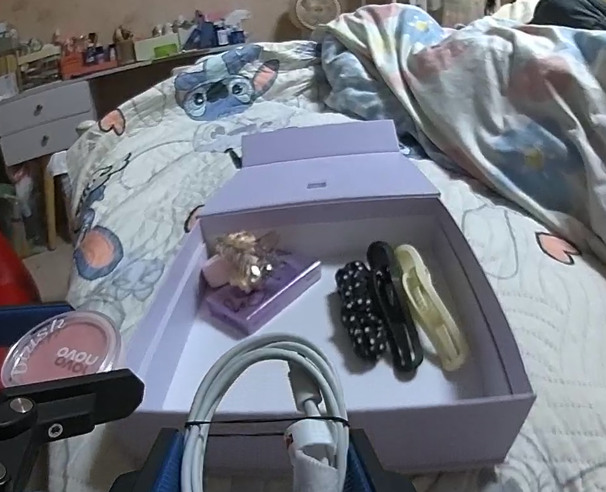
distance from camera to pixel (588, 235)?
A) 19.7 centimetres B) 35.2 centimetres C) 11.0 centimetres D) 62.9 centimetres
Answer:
B)
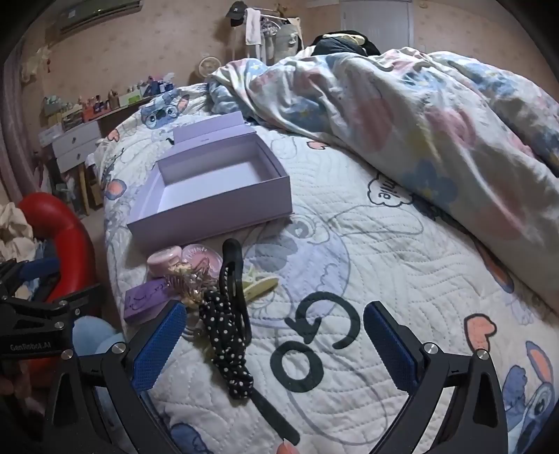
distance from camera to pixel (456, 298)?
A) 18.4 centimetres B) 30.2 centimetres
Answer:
A)
